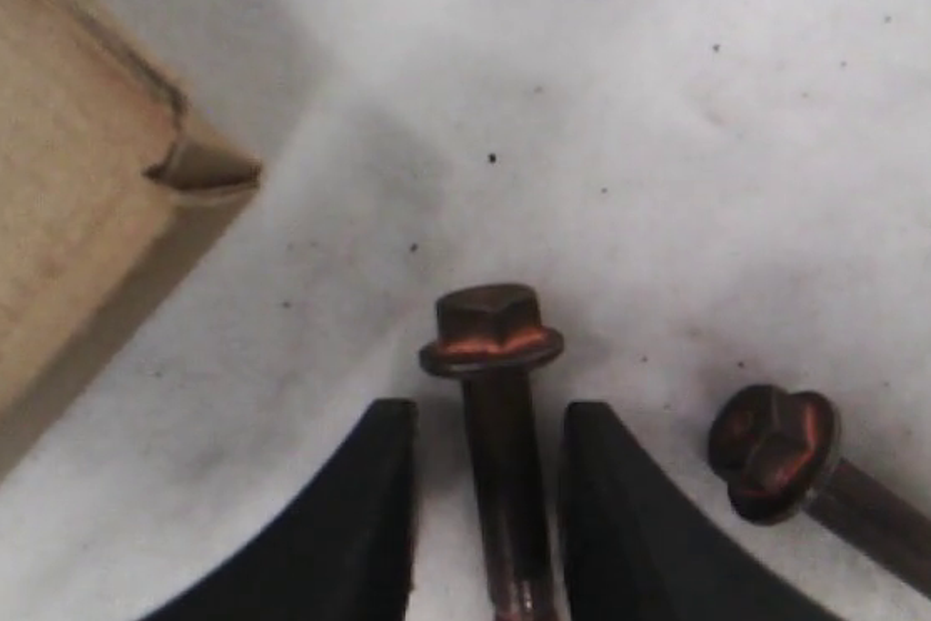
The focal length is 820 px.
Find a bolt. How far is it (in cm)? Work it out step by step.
Location: (494, 339)
Endpoints: (492, 286), (492, 600)
Size in pixels = 600 - 286 = 314 px
Physical size ≈ 4.6 cm
Depth = focal length · physical size / size in pixels = 820 · 4.6 / 314 = 12.0 cm
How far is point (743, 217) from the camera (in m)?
0.128
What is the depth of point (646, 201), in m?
0.128
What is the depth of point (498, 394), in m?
0.116
